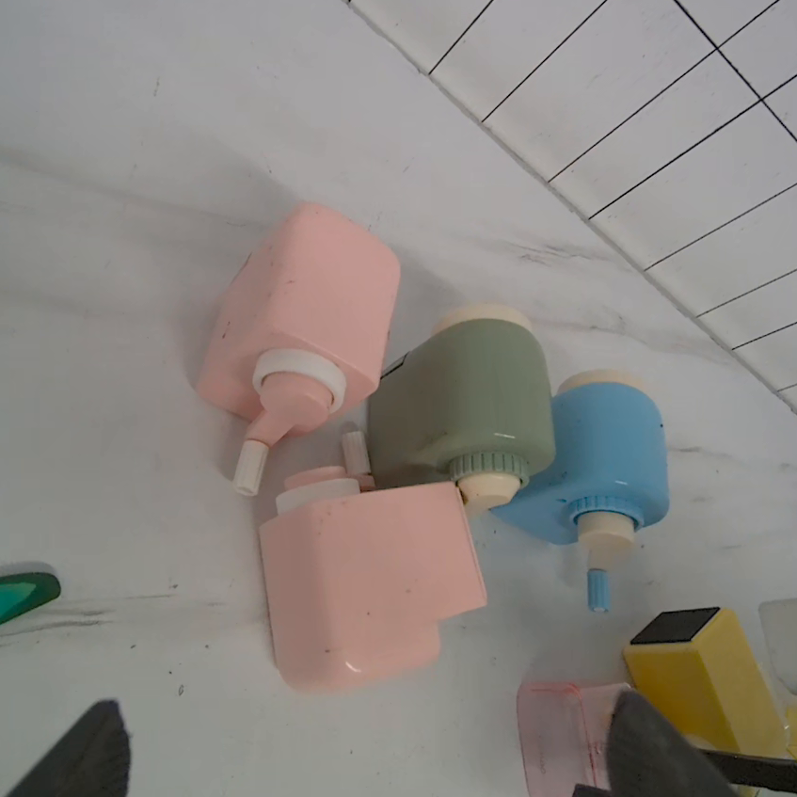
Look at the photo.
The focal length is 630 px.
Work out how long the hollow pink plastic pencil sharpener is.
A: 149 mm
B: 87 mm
B
